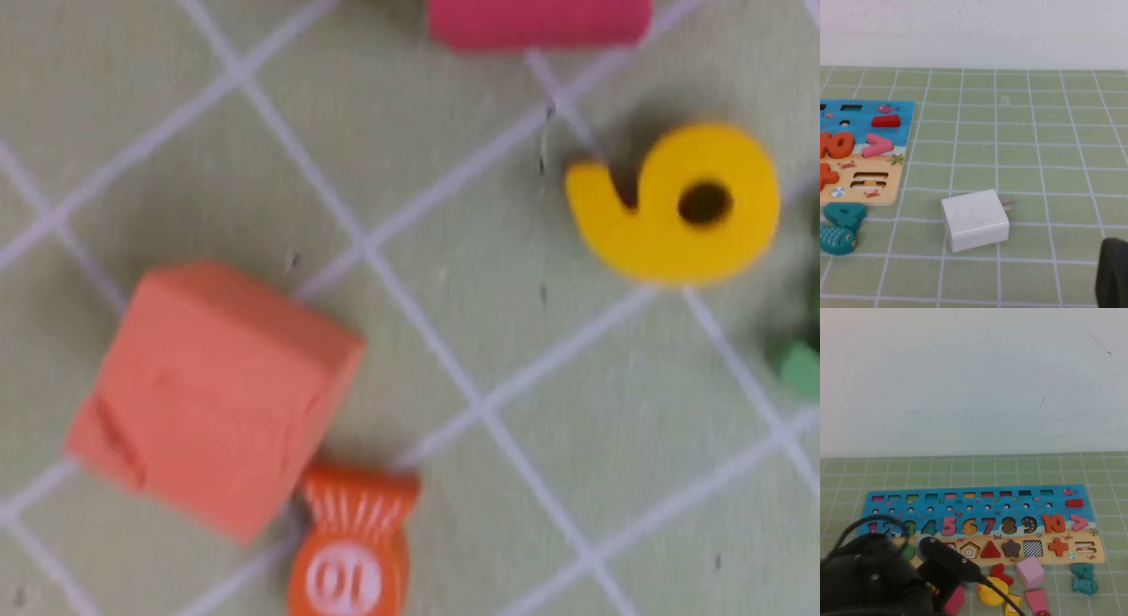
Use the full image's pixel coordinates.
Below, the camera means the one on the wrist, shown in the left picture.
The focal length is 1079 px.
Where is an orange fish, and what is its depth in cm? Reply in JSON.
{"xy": [347, 566], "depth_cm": 21.7}
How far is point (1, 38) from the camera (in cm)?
21.2
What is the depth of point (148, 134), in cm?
21.4
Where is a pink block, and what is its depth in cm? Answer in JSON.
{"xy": [538, 5], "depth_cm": 17.3}
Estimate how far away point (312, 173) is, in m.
0.214
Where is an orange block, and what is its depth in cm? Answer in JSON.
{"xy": [215, 398], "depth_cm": 18.6}
